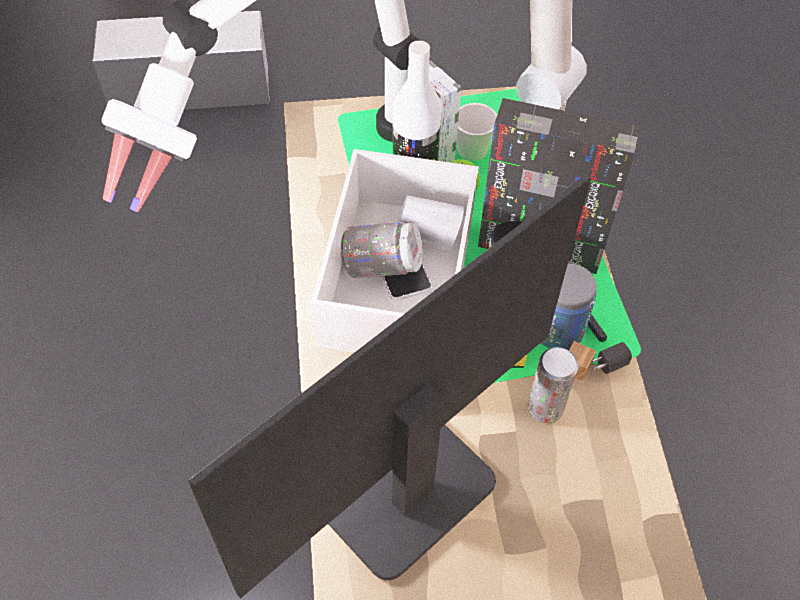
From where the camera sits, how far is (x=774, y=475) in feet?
7.36

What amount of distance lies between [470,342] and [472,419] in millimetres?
297

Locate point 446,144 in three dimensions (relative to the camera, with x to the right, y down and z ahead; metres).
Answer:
(0.079, -0.263, 1.601)

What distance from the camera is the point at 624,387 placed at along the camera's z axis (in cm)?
141.1

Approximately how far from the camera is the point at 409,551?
1256 millimetres

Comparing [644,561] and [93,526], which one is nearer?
[644,561]

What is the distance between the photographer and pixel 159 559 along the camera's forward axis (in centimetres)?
211.2

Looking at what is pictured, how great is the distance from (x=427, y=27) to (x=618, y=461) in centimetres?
211.8

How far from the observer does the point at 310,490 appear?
1.05m

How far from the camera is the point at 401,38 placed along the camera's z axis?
1.50 metres

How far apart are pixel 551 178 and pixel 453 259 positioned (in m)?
0.24

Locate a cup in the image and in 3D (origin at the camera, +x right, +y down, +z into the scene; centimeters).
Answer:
(433, 220), at (5.2, -12.5, 148.2)

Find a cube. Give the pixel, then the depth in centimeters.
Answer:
(583,358), 139.5 centimeters

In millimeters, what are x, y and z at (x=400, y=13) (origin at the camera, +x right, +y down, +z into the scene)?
(1, -441, 1457)

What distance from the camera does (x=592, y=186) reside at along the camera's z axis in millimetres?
1364

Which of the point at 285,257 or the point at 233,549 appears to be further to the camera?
the point at 285,257

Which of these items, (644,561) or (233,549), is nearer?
(233,549)

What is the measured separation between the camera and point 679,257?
260.4cm

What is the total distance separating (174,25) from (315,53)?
172.1 cm
